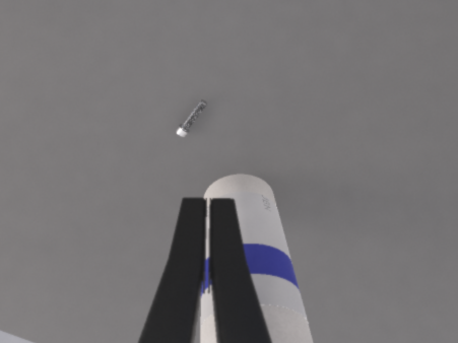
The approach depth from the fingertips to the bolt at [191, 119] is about 55 mm.
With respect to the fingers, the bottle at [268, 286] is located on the right.
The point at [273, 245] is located 49 mm from the end effector's fingertips.
